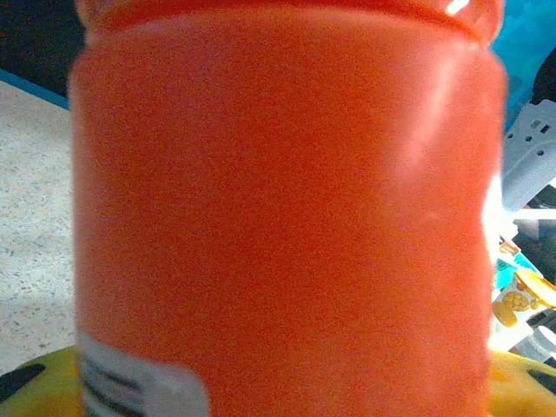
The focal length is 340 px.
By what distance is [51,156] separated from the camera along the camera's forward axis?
1.438 ft

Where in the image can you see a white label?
(139, 387)

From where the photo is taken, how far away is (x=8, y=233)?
32.0 centimetres

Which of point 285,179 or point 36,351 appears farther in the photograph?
point 36,351

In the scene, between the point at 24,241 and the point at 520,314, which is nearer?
the point at 24,241

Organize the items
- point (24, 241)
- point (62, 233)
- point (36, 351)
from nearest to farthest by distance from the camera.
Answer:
point (36, 351) → point (24, 241) → point (62, 233)

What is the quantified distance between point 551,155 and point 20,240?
0.51 m

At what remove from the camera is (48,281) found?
302mm

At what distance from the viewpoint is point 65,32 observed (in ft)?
1.77

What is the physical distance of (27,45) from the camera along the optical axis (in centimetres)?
54.7

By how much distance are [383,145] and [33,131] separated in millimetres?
551

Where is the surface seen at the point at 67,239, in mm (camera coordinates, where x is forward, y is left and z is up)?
(349, 219, -33)

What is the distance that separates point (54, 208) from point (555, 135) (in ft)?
1.67

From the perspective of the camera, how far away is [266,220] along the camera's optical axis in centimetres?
4.7

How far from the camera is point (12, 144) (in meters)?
0.42

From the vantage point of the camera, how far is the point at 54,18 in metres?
0.53

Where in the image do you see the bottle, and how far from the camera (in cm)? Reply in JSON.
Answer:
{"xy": [278, 199], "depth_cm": 4.7}

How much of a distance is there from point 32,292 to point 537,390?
0.35 meters

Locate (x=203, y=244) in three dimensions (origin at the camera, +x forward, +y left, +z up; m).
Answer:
(0.048, 0.010, -0.005)
